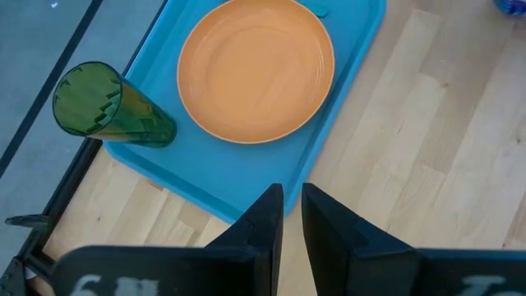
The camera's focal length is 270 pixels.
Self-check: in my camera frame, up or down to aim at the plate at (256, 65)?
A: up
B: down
A

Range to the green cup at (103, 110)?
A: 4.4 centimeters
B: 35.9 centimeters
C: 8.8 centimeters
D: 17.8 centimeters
B

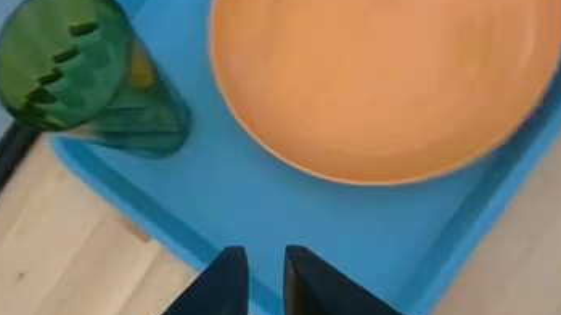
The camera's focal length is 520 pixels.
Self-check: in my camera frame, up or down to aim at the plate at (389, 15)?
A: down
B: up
B

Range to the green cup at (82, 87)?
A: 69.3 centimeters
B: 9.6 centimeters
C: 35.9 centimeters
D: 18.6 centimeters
C

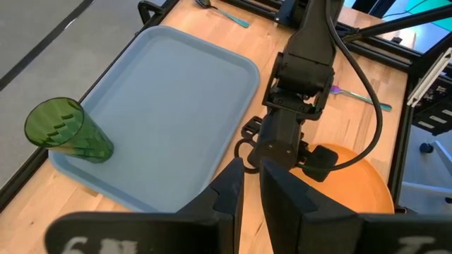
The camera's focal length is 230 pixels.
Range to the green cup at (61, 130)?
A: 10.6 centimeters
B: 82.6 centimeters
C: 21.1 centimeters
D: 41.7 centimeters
D

